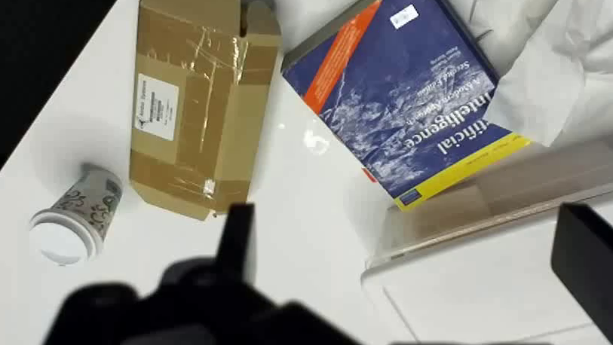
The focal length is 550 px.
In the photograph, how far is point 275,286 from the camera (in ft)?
2.836

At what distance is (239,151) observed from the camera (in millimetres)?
663

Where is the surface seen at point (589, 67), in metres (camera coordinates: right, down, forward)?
(0.301, -0.112, 0.591)

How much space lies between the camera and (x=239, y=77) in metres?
0.604

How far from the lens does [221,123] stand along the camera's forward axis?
63.9 cm

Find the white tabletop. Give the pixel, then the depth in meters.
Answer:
(302, 235), 0.800 meters

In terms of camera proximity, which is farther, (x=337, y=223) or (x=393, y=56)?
(x=337, y=223)

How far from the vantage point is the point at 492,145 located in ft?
2.102

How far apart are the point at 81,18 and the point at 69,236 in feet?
3.501

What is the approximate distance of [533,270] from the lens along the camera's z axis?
638 mm

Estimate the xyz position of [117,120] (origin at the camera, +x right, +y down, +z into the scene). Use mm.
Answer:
(-248, -69, 721)

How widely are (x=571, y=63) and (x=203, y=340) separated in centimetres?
56.9

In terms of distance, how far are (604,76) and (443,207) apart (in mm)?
229

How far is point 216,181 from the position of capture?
2.250ft

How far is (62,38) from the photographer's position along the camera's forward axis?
1.580m

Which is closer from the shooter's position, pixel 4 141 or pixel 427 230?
pixel 427 230

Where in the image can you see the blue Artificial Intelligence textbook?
[392,76]

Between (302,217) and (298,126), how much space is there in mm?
148

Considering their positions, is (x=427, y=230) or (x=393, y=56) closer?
(x=393, y=56)
